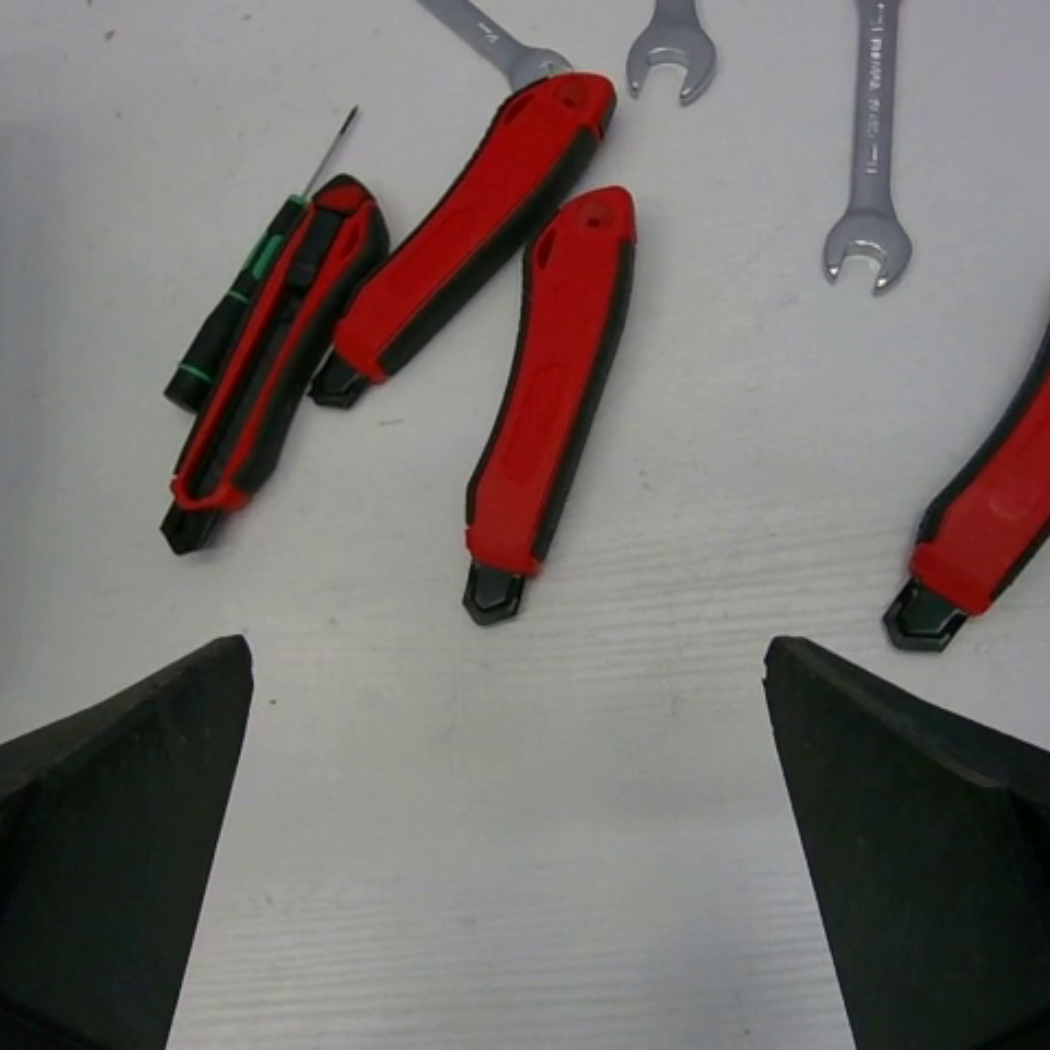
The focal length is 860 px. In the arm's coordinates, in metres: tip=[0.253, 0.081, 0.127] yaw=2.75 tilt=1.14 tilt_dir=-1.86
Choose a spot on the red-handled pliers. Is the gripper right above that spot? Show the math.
Red-handled pliers: at (558, 392)
Spot straight below the gripper: (601, 720)
Offset right in the picture ≈ -0.008 m
Offset up in the picture ≈ 0.107 m
Picture right, in the arm's axes = (cos(yaw), sin(yaw)) = (cos(2.75), sin(2.75)) = (-0.924, 0.382)
Picture up, in the arm's axes = (-sin(yaw), cos(yaw)) = (-0.382, -0.924)
Move = offset right × picture right + offset up × picture up = -0.008 × (-0.924, 0.382) + 0.107 × (-0.382, -0.924) = (-0.033, -0.102) m
Goal = tip + move = (0.253, 0.081) + (-0.033, -0.102) = (0.220, -0.021) m
Length of the move = √((-0.033)² + (-0.102)²) = 0.107 m
Lined up (within 0.02 m)? 0.107 ≥ 0.02, so no
